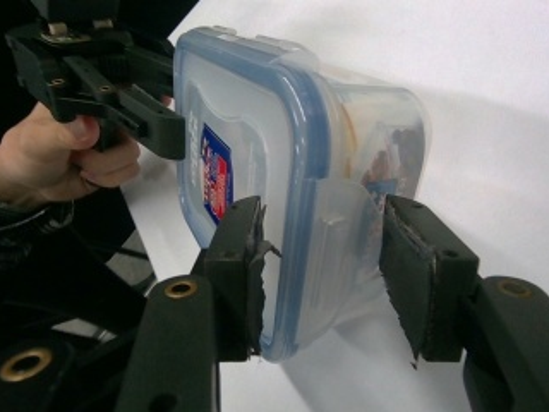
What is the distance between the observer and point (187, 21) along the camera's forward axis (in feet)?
1.460

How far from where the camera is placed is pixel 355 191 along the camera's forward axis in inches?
3.73

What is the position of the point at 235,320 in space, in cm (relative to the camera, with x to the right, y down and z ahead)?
(-0.7, 2.2, 7.3)

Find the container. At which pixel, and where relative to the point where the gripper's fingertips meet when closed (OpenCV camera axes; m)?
[306, 155], offset (-0.007, -0.020, -0.028)

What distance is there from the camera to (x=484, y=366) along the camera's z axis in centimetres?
6.6

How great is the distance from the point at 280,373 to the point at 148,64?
18.6 cm

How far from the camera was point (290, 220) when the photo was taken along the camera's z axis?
0.297 feet

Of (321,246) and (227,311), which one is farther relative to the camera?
(321,246)

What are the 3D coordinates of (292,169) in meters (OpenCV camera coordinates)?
(0.004, -0.009, 0.088)

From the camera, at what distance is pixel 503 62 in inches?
6.32

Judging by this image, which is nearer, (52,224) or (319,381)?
(319,381)

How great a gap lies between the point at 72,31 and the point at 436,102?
0.207 meters

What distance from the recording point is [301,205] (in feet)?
0.286

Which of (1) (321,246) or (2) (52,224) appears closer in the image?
(1) (321,246)

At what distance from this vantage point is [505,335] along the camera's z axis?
0.191 ft

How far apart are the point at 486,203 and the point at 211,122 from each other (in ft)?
0.368

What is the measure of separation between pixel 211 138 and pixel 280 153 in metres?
0.070

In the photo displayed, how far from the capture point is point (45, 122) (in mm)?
221
